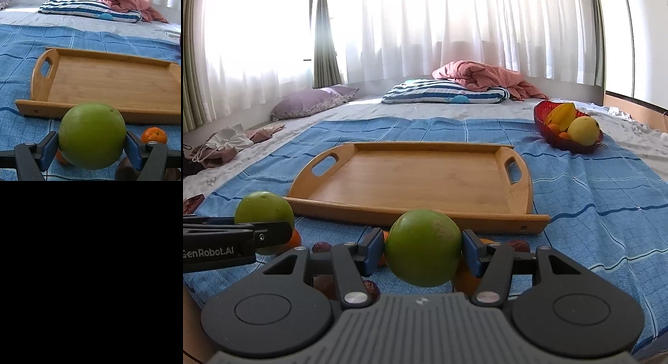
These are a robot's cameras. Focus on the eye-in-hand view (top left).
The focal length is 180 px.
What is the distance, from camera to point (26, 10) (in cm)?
124.2

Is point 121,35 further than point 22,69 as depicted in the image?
Yes

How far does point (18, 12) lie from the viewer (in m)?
1.195

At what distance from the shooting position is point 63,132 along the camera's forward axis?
0.133 m

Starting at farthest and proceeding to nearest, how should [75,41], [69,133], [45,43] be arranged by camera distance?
[75,41] → [45,43] → [69,133]

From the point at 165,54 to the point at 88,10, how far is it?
2.288ft

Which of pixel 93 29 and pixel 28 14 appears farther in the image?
pixel 28 14

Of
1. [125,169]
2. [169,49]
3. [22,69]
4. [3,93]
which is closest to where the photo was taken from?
[125,169]

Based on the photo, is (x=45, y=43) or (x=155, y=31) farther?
(x=155, y=31)

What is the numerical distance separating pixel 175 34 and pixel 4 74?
103.7cm

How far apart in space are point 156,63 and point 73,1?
94.6 cm

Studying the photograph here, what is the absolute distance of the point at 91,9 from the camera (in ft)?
3.690

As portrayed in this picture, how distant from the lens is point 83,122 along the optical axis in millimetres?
129

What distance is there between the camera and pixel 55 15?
1.080 meters

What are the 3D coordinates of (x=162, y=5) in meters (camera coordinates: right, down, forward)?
(0.724, -0.855, 1.612)

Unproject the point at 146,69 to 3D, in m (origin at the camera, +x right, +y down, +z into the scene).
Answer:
(0.144, -0.054, 0.458)

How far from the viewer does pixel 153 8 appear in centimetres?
152.1

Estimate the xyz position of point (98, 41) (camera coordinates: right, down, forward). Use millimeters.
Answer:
(29, -171, 626)

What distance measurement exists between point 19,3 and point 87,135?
179.7 cm

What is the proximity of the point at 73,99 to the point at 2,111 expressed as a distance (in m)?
0.120

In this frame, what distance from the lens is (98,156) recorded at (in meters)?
0.126

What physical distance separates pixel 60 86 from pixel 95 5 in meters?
0.989

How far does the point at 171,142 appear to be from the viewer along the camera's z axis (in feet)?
0.811
